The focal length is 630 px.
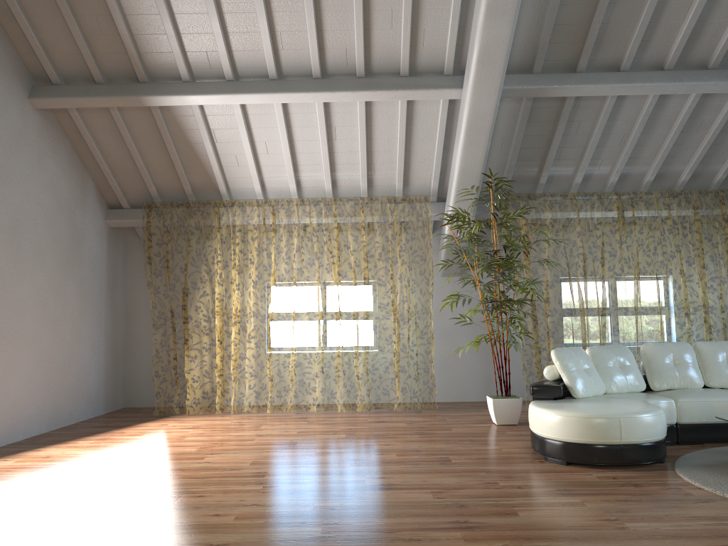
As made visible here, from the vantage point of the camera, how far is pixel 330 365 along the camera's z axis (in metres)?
14.8

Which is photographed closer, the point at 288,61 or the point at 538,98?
the point at 288,61

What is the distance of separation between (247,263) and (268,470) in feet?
40.1

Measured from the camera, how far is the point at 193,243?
1678cm

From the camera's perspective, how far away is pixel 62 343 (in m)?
6.68

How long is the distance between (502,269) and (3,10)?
517 centimetres

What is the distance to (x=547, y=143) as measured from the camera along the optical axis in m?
7.08

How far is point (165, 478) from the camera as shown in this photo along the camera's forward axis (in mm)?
4204

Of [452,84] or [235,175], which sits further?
[235,175]

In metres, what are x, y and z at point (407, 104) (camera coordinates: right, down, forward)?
(0.45, -1.75, 6.56)

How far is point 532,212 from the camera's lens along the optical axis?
42.5 ft

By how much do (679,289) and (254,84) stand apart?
956 centimetres

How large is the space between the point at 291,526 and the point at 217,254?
13.9m

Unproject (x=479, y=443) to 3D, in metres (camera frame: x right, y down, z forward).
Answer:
(0.96, 1.42, 5.24)

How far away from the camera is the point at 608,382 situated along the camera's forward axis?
5346 millimetres

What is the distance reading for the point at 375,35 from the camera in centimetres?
583

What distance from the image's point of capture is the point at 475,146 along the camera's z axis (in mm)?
6267

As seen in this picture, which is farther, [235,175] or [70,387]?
[235,175]

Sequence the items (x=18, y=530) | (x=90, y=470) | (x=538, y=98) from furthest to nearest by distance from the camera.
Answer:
(x=538, y=98) → (x=90, y=470) → (x=18, y=530)

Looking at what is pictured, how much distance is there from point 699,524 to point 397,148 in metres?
5.01

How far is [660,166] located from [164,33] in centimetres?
558

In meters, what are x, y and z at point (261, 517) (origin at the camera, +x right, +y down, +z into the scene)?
(-0.53, 1.28, 3.29)

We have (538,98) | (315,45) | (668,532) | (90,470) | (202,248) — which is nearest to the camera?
(668,532)
